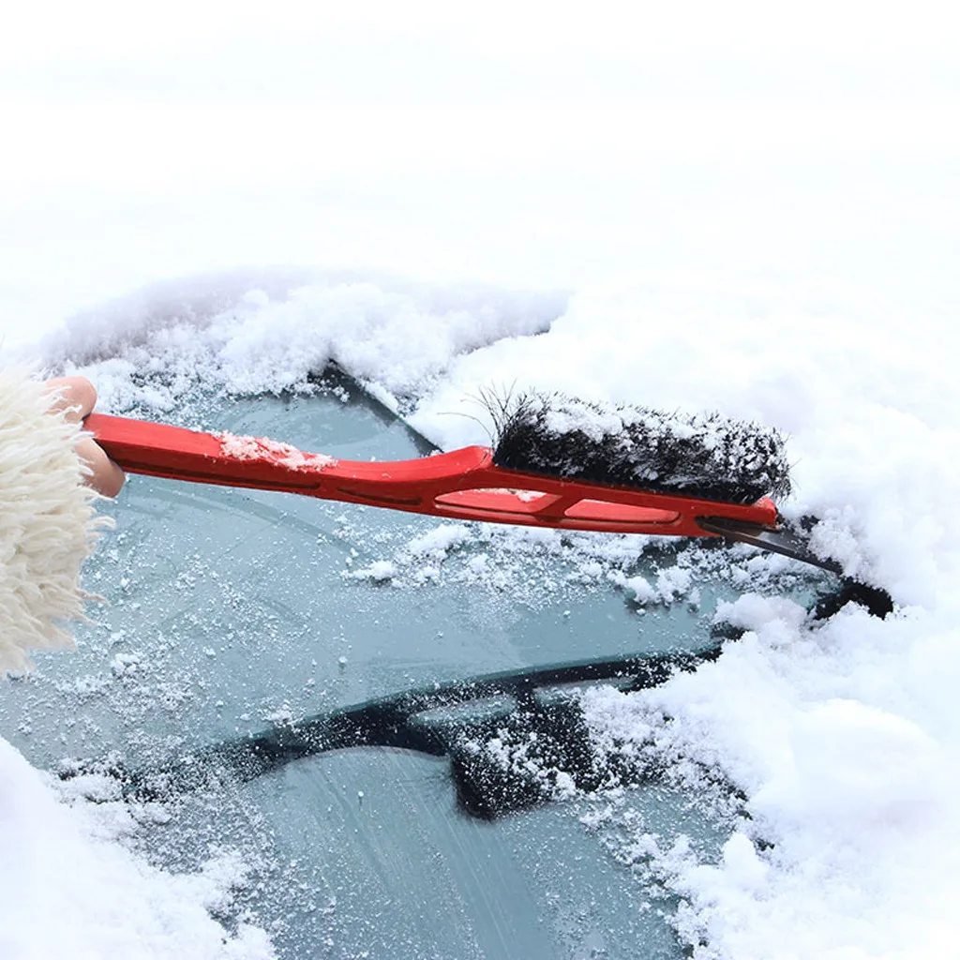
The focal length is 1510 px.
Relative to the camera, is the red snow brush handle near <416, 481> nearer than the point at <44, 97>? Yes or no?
Yes
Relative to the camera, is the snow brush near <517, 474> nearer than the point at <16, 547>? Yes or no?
No
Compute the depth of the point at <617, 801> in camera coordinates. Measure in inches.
Approximately 36 in
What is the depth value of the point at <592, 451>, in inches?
Approximately 36 in
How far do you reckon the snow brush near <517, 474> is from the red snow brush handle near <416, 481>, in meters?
Approximately 0.06 m
